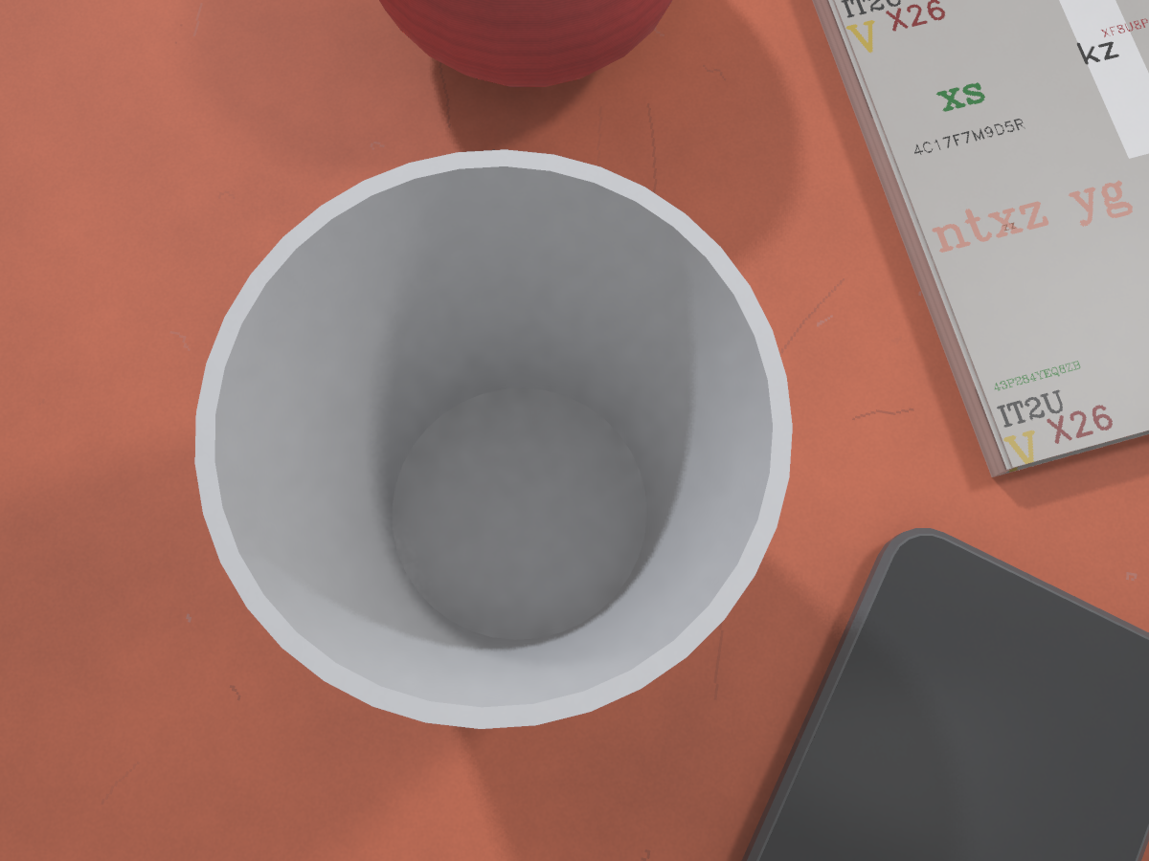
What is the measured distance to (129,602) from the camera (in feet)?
0.79

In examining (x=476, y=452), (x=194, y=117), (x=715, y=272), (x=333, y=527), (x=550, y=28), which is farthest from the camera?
(x=194, y=117)

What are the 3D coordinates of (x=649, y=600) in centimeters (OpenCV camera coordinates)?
(1.4, 3.2, 19.8)

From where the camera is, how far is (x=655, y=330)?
0.20 meters

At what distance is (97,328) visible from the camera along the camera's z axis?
0.26m

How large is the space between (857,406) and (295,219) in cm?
14.4

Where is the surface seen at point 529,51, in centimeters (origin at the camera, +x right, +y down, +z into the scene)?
(-1.0, -8.2, 23.1)

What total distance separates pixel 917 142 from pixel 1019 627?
0.12 m

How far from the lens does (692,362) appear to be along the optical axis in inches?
7.59

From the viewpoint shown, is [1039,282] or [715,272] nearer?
[715,272]

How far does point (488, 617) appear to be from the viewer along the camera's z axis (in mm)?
236

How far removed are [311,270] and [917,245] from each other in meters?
0.15

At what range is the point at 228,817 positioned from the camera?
230 mm

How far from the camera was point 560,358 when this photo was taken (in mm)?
232

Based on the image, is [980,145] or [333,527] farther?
[980,145]

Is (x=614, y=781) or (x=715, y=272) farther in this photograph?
(x=614, y=781)

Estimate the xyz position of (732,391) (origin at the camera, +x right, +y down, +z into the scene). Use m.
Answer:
(0.027, -0.007, 0.179)

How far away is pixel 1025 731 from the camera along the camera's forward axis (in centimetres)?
22.6

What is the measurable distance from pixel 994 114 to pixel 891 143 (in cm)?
2.7

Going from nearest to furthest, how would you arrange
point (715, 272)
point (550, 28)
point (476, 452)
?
point (715, 272) < point (550, 28) < point (476, 452)

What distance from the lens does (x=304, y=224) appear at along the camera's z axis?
17.1 cm

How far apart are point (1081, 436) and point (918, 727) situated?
2.97 inches

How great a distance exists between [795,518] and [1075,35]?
0.463 feet
